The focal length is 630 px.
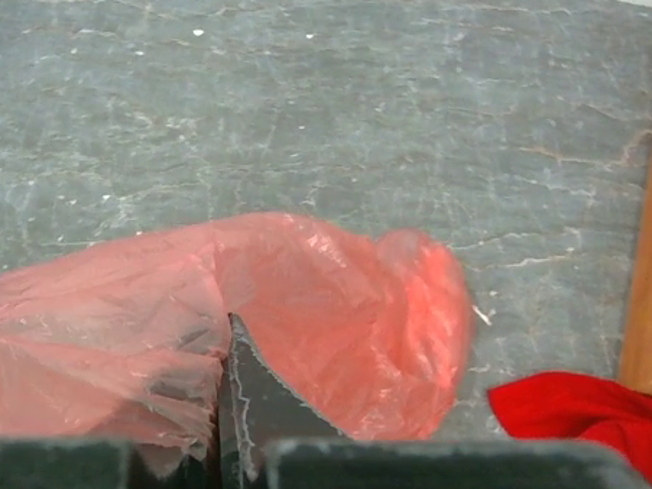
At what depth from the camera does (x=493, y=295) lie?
46.0 centimetres

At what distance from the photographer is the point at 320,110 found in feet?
1.69

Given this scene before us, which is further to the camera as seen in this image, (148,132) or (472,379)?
(148,132)

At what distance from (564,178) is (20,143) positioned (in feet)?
1.40

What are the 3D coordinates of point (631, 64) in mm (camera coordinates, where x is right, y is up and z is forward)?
(247, 148, 562)

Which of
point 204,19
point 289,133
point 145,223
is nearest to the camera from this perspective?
point 145,223

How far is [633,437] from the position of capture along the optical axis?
0.40 m

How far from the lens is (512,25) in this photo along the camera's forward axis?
0.57 m

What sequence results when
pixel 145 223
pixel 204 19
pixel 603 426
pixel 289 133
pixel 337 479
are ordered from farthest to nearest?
pixel 204 19 → pixel 289 133 → pixel 145 223 → pixel 603 426 → pixel 337 479

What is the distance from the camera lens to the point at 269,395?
0.306 ft

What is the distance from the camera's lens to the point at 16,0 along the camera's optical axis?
54.6 cm

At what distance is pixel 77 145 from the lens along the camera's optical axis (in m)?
0.48

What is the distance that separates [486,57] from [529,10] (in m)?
0.07

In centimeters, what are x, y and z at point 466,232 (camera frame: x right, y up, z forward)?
(10.0, 0.9, 48.0)

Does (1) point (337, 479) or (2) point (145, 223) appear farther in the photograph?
(2) point (145, 223)

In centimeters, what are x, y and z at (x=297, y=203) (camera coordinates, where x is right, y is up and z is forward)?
(-2.3, 3.1, 47.9)

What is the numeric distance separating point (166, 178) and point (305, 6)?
21.1 cm

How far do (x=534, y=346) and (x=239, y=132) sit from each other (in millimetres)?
268

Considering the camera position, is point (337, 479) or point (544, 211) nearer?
point (337, 479)

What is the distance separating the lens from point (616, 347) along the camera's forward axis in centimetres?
45.2

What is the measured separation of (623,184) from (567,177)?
40 mm

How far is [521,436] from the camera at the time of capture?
0.42m

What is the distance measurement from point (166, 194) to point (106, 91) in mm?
116
